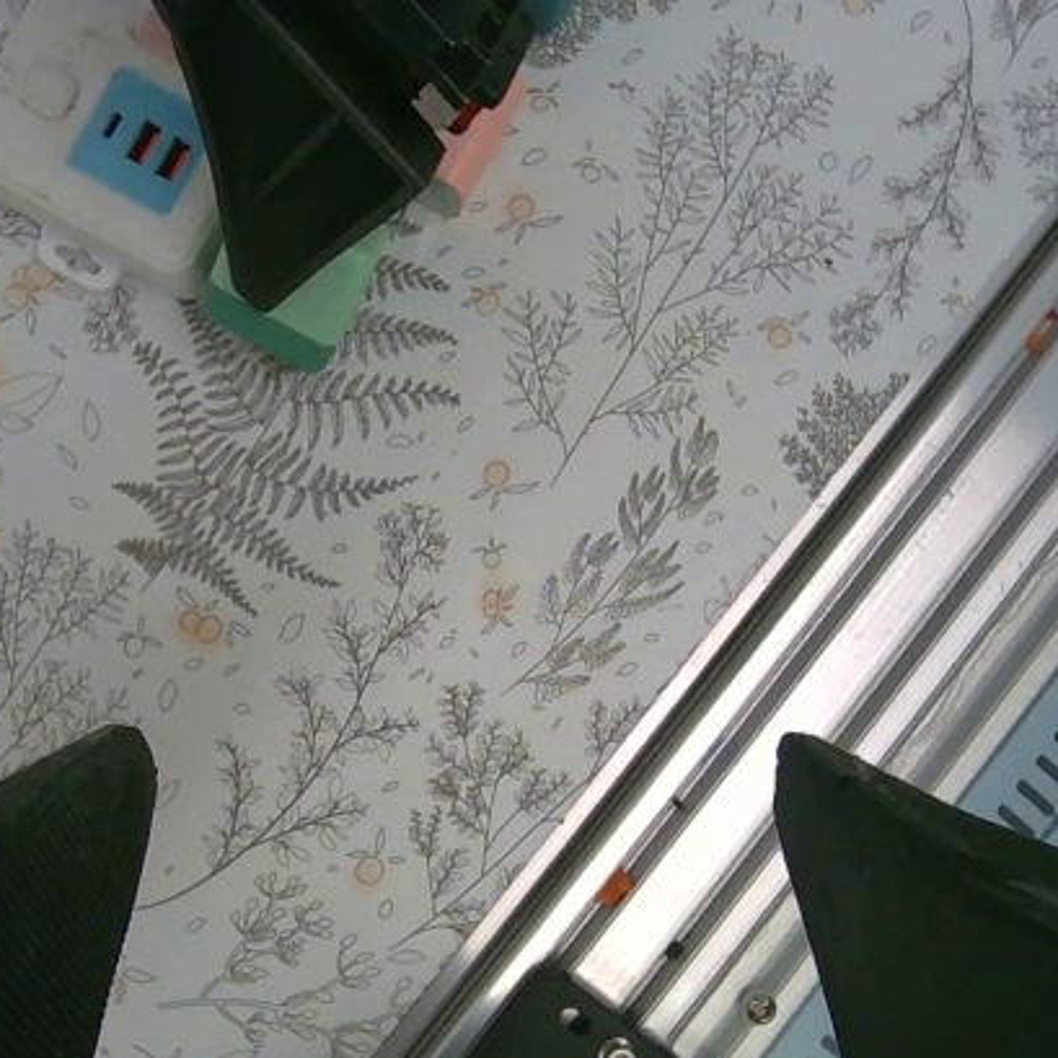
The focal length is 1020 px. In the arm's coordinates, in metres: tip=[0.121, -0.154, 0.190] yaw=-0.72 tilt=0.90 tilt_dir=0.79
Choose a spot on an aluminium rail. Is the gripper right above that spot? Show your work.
Aluminium rail: at (927, 492)
Where the gripper would land: (424, 697)
Offset right in the picture ≈ 0.172 m
Offset up in the picture ≈ 0.069 m
Picture right, in the arm's axes = (cos(yaw), sin(yaw)) = (cos(-0.72), sin(-0.72)) = (0.752, -0.659)
Picture up, in the arm's axes = (-sin(yaw), cos(yaw)) = (0.659, 0.752)
Move = offset right × picture right + offset up × picture up = 0.172 × (0.752, -0.659) + 0.069 × (0.659, 0.752) = (0.175, -0.061) m
Goal = tip + move = (0.121, -0.154) + (0.175, -0.061) = (0.296, -0.215) m
Length of the move = √(0.175² + (-0.061)²) = 0.185 m
Lined up (within 0.02 m)? 0.185 ≥ 0.02, so no
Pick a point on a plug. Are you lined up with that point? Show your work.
Plug: at (298, 291)
Where the gripper would land: (424, 697)
Offset right in the picture ≈ -0.037 m
Offset up in the picture ≈ 0.120 m
Picture right, in the arm's axes = (cos(yaw), sin(yaw)) = (cos(-0.72), sin(-0.72)) = (0.752, -0.659)
Picture up, in the arm's axes = (-sin(yaw), cos(yaw)) = (0.659, 0.752)
Move = offset right × picture right + offset up × picture up = -0.037 × (0.752, -0.659) + 0.120 × (0.659, 0.752) = (0.051, 0.115) m
Goal = tip + move = (0.121, -0.154) + (0.051, 0.115) = (0.172, -0.039) m
Length of the move = √(0.051² + 0.115²) = 0.126 m
Lined up (within 0.02 m)? 0.126 ≥ 0.02, so no
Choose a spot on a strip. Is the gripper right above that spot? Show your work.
Strip: at (58, 125)
Where the gripper would land: (424, 697)
Offset right in the picture ≈ -0.109 m
Offset up in the picture ≈ 0.169 m
Picture right, in the arm's axes = (cos(yaw), sin(yaw)) = (cos(-0.72), sin(-0.72)) = (0.752, -0.659)
Picture up, in the arm's axes = (-sin(yaw), cos(yaw)) = (0.659, 0.752)
Move = offset right × picture right + offset up × picture up = -0.109 × (0.752, -0.659) + 0.169 × (0.659, 0.752) = (0.029, 0.199) m
Goal = tip + move = (0.121, -0.154) + (0.029, 0.199) = (0.150, 0.045) m
Length of the move = √(0.029² + 0.199²) = 0.201 m
Lined up (within 0.02 m)? 0.201 ≥ 0.02, so no
